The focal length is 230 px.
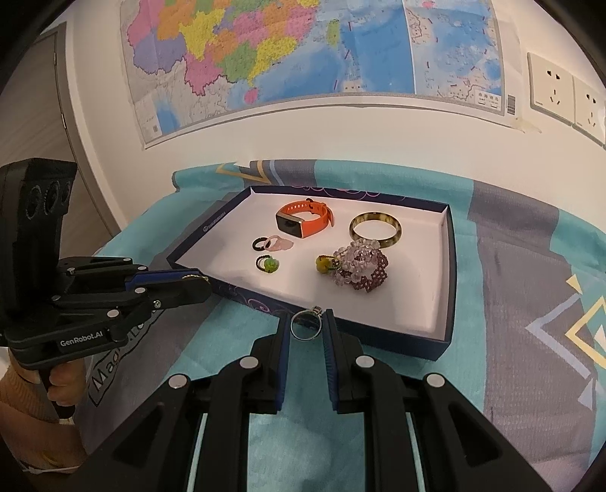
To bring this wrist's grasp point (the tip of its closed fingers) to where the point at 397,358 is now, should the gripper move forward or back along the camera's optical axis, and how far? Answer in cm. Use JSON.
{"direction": "forward", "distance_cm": 2.5}

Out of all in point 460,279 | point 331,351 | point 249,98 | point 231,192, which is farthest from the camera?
point 231,192

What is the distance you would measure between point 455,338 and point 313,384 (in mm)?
119

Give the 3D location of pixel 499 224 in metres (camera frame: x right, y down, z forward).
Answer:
(0.292, -0.056, 0.255)

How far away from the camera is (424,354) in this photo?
0.142 meters

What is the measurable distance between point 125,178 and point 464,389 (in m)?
1.224

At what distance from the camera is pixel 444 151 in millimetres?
262

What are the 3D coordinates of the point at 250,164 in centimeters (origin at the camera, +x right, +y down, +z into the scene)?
(-10.8, -19.3, 42.2)

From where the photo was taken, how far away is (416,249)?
232 mm

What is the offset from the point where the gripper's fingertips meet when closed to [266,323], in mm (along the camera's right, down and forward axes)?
(-35, 18, 69)

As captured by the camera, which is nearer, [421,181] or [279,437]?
[279,437]

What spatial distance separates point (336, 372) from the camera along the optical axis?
7.6 centimetres

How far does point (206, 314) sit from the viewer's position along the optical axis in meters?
0.216

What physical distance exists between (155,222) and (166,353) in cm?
33.3

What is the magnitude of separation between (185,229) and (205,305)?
18.9cm

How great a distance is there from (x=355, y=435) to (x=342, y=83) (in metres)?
0.403

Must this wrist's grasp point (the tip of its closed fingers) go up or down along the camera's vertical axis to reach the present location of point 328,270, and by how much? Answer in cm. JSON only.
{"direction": "up", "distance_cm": 2.8}

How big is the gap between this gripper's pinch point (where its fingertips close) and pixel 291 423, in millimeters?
75

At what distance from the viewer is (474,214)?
273 millimetres

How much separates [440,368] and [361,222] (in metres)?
0.194

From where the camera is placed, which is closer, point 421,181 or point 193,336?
point 193,336

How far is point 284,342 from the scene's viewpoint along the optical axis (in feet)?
0.311

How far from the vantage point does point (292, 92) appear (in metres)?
0.305

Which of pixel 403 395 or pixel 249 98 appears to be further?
pixel 249 98

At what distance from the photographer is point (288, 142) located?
37.2cm

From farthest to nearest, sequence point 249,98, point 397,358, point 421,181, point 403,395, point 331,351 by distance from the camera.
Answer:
point 249,98 > point 421,181 > point 397,358 > point 331,351 > point 403,395

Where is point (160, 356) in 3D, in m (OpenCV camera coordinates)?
(-0.142, 0.093, 0.182)
